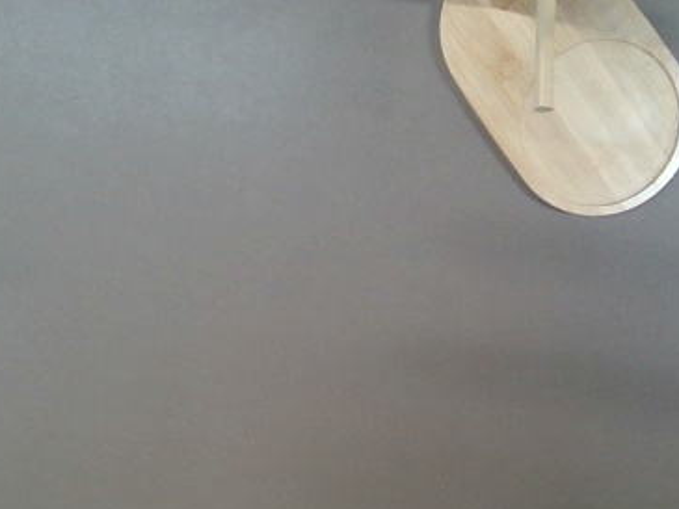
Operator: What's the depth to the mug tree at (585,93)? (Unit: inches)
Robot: 20.8 inches.
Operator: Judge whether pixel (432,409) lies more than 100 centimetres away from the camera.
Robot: No.
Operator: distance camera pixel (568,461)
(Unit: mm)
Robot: 585 millimetres.
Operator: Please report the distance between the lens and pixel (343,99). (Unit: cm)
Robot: 54.4 centimetres.
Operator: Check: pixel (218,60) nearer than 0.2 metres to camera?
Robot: No.
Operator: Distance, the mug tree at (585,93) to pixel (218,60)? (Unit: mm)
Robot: 270 millimetres.
